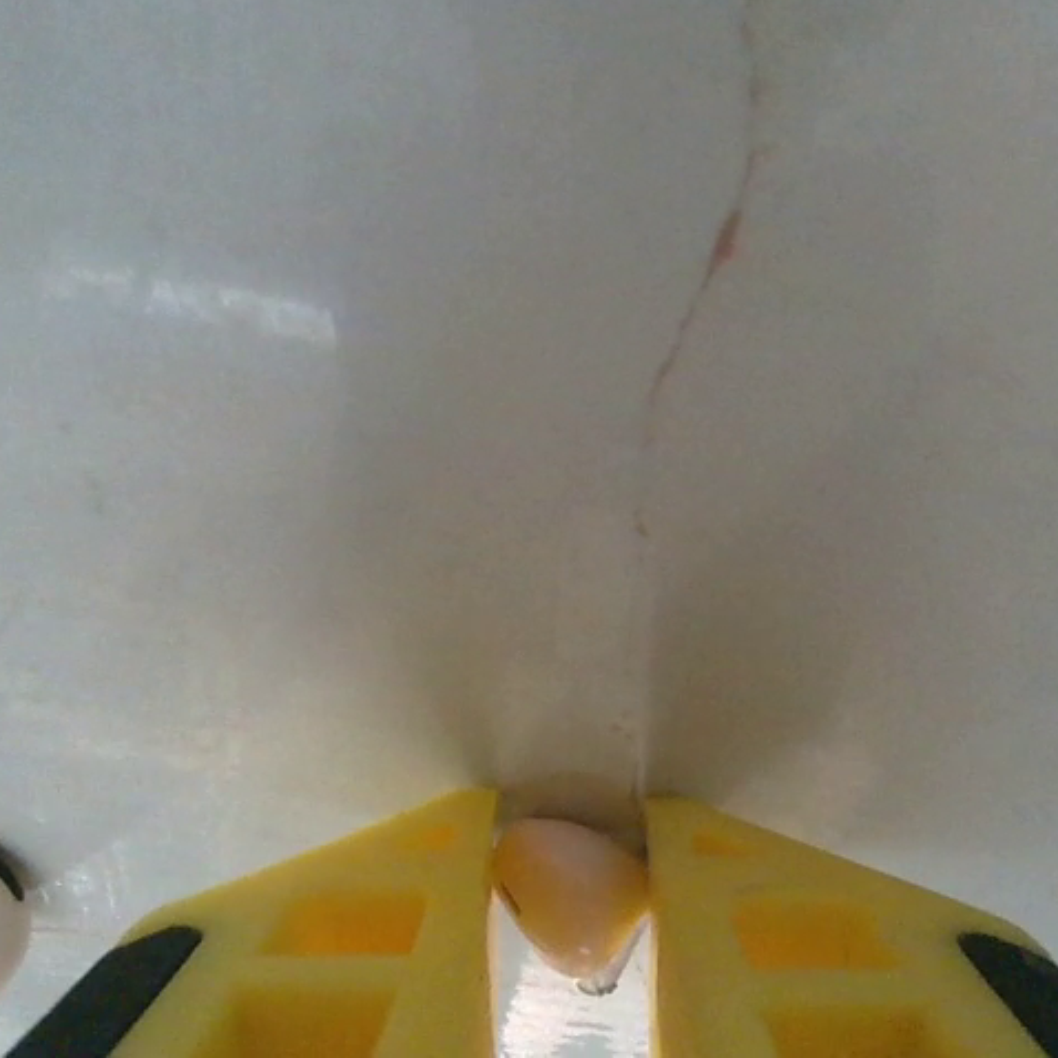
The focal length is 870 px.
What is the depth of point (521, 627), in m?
0.076
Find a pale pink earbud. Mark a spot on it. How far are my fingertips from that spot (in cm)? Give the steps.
Where the fingertips would meet: pixel (577, 837), depth ~ 9.4 cm
Pale pink earbud: pixel (569, 879), depth ~ 8.7 cm
Forward = object depth - fingertip depth = 8.7 - 9.4 = -0.7 cm
Right of the fingertips ~ -0.1 cm
Down from the fingertips ~ 0.2 cm
Straight-line distance = sqrt(forward**2 + right**2 + down**2) = sqrt((-0.7)**2 + (-0.1)**2 + 0.2**2) = 0.7 cm
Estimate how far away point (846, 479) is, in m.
0.065
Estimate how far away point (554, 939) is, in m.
0.087
